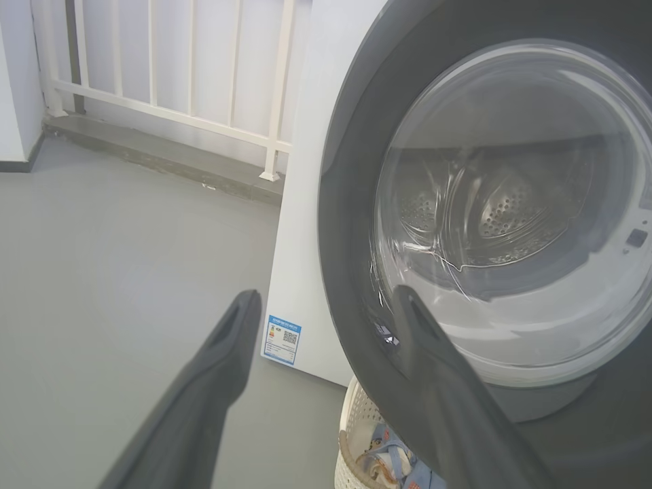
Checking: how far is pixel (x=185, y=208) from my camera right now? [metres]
1.184 metres
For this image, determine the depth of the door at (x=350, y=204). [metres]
0.460 metres
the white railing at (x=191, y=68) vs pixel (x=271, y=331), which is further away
the white railing at (x=191, y=68)
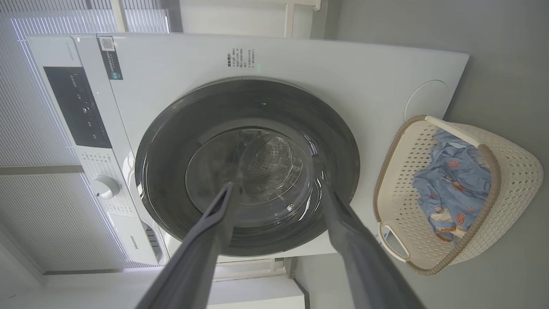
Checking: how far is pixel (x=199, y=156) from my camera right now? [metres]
0.439 metres
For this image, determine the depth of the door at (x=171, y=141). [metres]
0.378 metres
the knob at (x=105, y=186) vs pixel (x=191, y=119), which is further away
the knob at (x=105, y=186)
